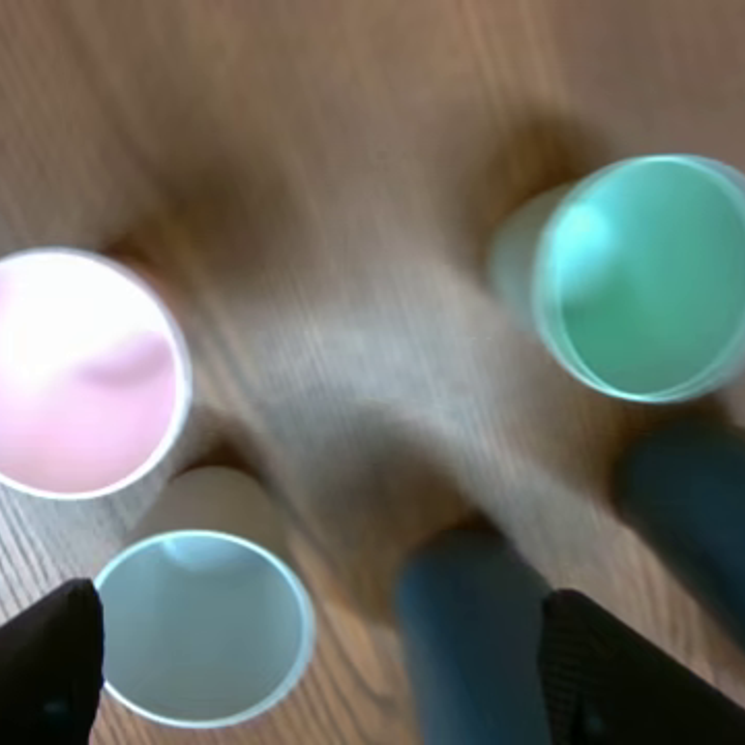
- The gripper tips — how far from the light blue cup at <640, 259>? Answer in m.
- 0.237 meters
